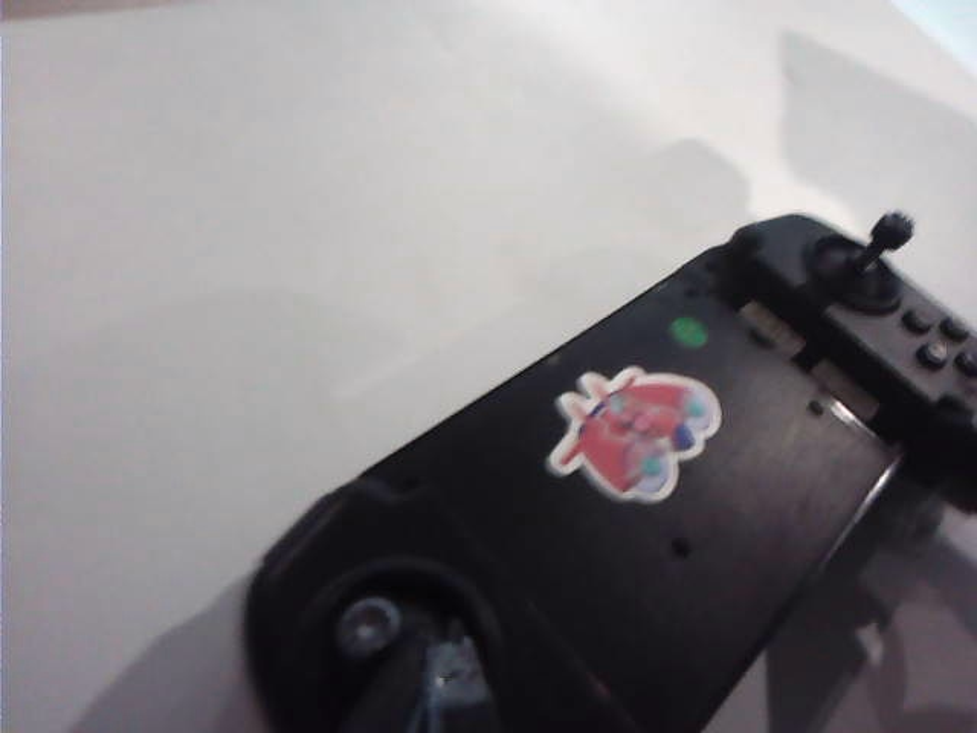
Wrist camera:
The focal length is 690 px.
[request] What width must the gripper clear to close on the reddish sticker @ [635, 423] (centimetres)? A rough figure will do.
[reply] Somewhere near 3 cm.
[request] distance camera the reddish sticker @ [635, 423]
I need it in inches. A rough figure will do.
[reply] Approximately 7 in.
